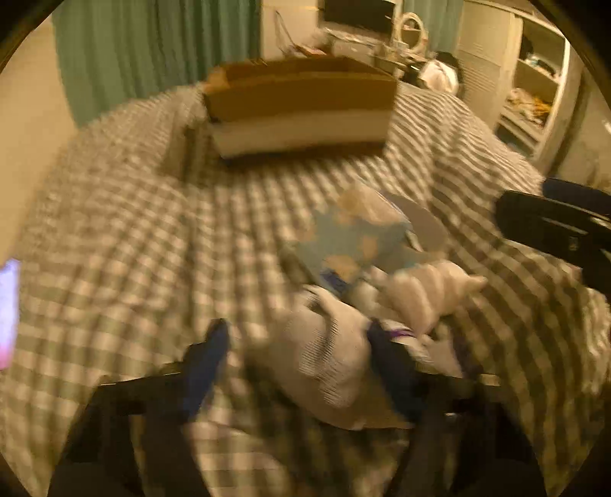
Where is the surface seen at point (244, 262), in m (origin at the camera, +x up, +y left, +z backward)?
(-0.003, 0.043, -0.181)

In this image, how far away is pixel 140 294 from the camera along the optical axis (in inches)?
4.81

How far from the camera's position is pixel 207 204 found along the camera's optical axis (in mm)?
217

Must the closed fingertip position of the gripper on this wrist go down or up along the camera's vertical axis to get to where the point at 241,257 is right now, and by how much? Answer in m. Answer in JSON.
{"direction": "up", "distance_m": 0.035}

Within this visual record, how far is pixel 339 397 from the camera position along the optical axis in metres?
0.090

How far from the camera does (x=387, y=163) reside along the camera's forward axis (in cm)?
26.2

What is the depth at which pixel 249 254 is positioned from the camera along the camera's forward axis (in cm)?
18.6

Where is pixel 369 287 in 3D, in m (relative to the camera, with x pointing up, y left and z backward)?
(-0.020, -0.049, -0.155)

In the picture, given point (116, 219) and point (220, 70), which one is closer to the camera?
point (116, 219)

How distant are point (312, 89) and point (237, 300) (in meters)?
0.207

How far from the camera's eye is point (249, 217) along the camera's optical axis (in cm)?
20.8

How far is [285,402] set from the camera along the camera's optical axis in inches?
4.83

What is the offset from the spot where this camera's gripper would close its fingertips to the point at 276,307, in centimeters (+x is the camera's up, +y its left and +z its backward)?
(0.1, 1.5, -2.7)

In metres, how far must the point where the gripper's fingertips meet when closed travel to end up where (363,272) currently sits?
0.057

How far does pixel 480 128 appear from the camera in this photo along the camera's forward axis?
0.885 ft

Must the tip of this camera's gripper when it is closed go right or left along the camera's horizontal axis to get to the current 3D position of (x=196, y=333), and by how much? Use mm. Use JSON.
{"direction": "left", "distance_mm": 71}

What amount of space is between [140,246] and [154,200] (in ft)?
0.203

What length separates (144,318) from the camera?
113 millimetres

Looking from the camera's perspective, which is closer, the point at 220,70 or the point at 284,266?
the point at 284,266

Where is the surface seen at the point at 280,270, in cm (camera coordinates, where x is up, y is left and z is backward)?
(-0.9, 1.4, -17.6)

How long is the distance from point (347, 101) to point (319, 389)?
0.831 feet

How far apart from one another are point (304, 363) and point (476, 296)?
13.7cm

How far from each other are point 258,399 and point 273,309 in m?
0.062

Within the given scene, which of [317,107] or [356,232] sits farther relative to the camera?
[317,107]

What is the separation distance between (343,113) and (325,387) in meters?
0.249
